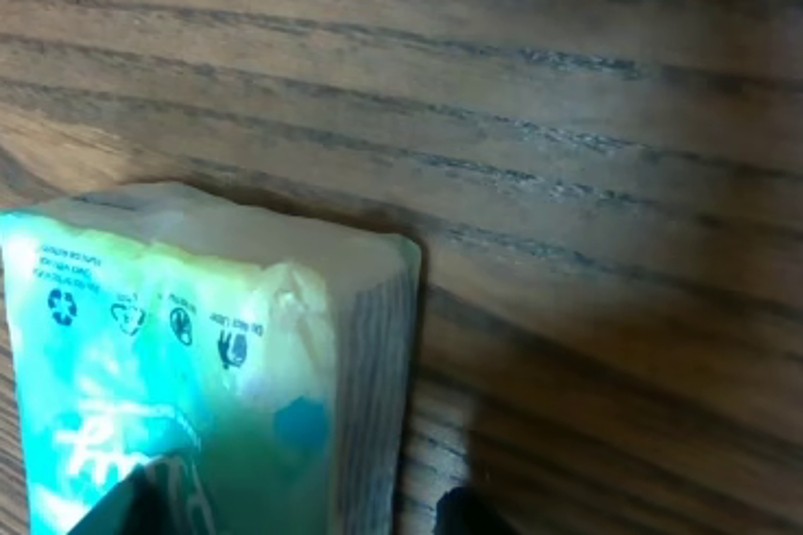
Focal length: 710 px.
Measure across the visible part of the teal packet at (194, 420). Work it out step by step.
True size ≈ 5.2 cm
Endpoints: (20, 420), (402, 420)
Size in pixels = 402 - 20 = 382 px
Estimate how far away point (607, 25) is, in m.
0.077
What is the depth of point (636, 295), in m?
0.083
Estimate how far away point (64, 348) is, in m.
0.091
